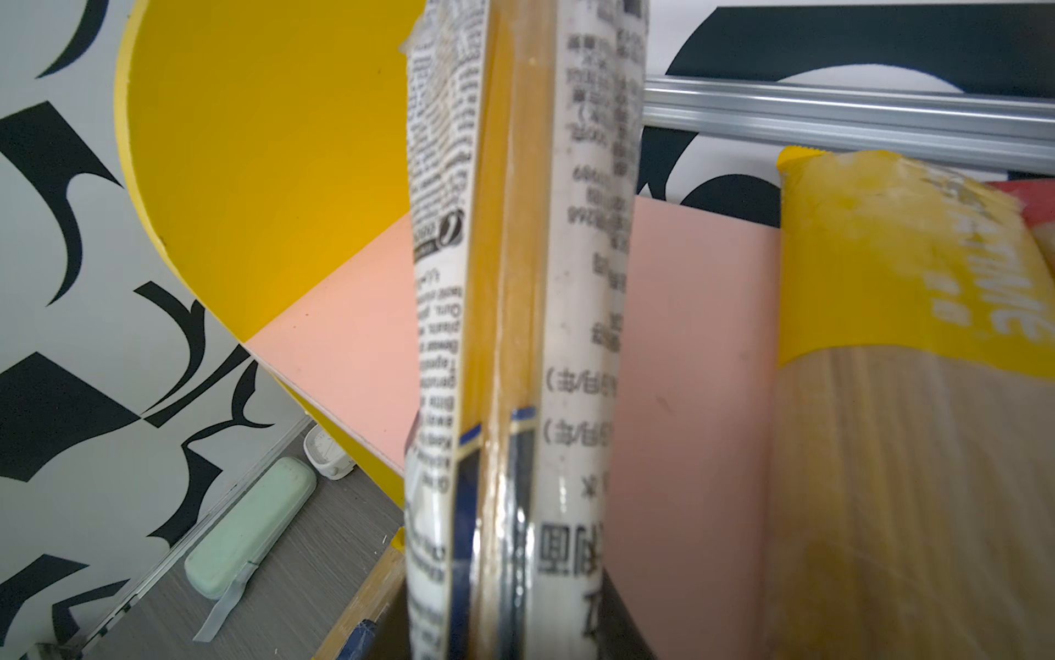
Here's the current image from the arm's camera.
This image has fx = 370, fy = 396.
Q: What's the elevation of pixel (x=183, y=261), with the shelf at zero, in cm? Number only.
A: 4.8
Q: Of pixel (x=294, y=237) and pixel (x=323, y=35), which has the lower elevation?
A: pixel (x=294, y=237)
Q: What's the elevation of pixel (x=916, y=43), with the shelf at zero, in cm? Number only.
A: 2.8
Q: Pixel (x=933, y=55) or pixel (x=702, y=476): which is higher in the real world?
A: pixel (x=933, y=55)
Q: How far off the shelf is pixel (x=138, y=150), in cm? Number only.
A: 8.7
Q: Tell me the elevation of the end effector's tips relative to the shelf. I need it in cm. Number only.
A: 2.8
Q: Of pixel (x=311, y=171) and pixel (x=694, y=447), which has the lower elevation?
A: pixel (x=694, y=447)
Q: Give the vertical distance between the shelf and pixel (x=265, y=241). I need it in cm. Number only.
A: 3.6
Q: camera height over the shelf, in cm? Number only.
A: 13.2
